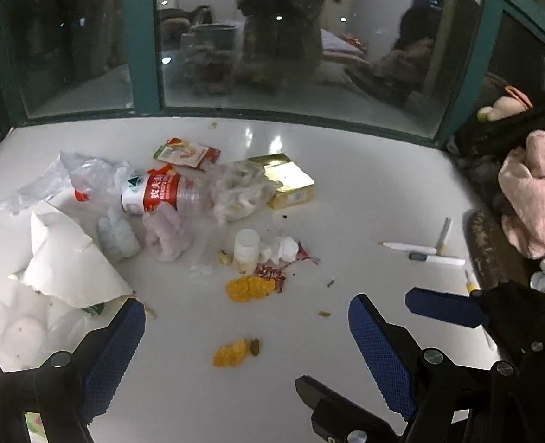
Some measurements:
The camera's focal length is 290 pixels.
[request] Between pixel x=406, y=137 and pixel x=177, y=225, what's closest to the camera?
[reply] pixel x=177, y=225
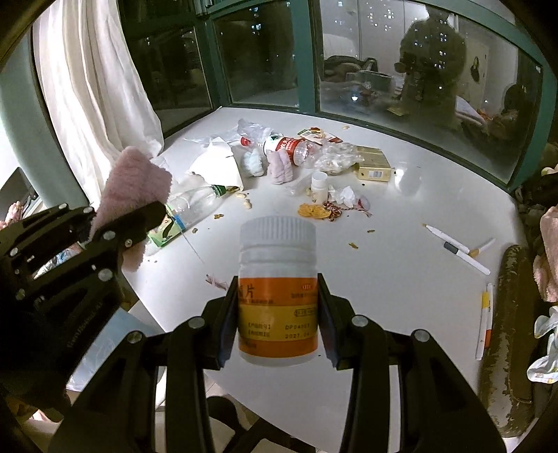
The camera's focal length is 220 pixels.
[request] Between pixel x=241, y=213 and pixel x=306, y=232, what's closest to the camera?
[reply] pixel x=306, y=232
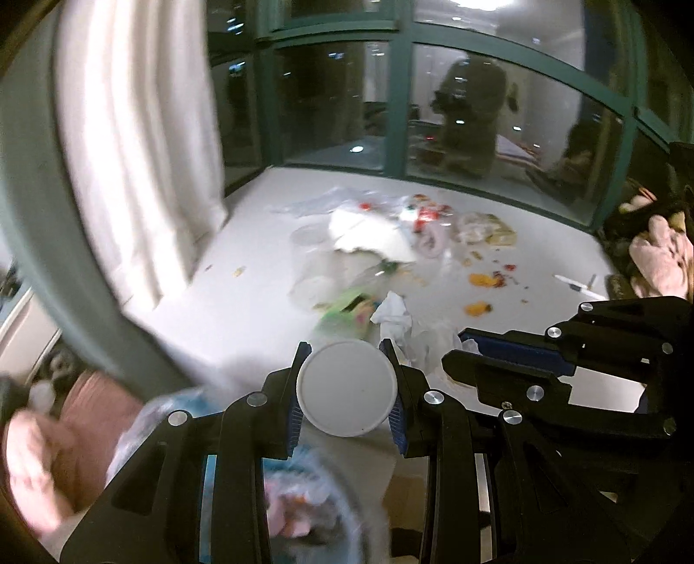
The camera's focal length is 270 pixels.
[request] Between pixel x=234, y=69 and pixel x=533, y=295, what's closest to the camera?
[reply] pixel x=533, y=295
